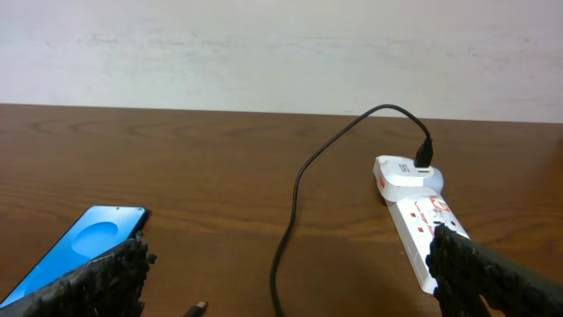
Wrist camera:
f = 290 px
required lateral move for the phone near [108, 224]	left
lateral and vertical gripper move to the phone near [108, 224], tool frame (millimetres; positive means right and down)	-193, 130
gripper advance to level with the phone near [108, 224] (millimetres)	186
